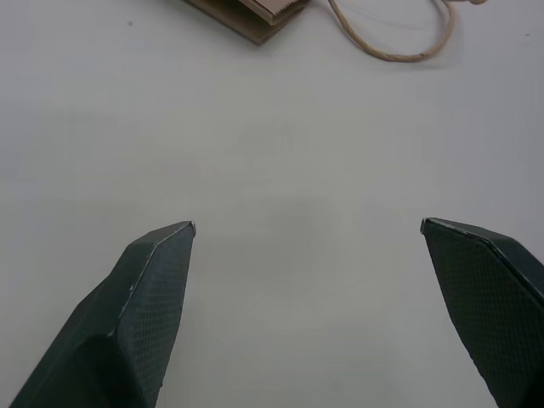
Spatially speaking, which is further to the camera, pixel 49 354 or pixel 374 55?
pixel 374 55

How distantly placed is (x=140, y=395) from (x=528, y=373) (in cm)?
7.1

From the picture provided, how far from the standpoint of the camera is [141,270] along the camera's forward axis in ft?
0.215

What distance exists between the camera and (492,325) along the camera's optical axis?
70mm

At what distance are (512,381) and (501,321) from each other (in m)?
0.011

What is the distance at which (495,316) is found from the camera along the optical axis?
0.070 metres

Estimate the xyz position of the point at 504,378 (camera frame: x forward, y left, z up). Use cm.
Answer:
(6.7, -4.7, -3.5)

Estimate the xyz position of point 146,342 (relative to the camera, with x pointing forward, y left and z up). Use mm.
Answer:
(63, 24, -26)

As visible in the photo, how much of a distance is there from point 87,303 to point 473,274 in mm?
83

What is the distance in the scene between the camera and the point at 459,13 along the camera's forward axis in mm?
245

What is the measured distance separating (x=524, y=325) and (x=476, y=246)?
0.062 feet

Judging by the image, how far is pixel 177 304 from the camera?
81mm

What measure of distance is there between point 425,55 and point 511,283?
199 mm

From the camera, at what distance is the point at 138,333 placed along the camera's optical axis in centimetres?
6.1

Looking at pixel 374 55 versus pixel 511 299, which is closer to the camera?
pixel 511 299

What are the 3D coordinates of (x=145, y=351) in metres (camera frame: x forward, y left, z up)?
(0.063, 0.023, -0.027)

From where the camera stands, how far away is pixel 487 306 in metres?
0.072

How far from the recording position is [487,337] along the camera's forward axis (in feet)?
0.236

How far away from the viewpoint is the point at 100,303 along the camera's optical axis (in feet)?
0.198
